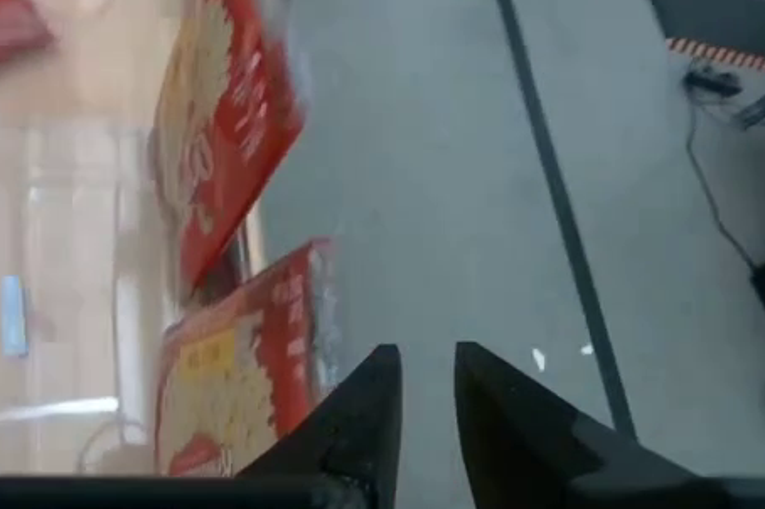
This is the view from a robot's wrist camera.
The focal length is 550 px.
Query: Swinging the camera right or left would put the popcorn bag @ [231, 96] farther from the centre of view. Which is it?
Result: right
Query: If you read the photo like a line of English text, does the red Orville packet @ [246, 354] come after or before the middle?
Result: before
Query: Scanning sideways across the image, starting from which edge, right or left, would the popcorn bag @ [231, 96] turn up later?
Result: right
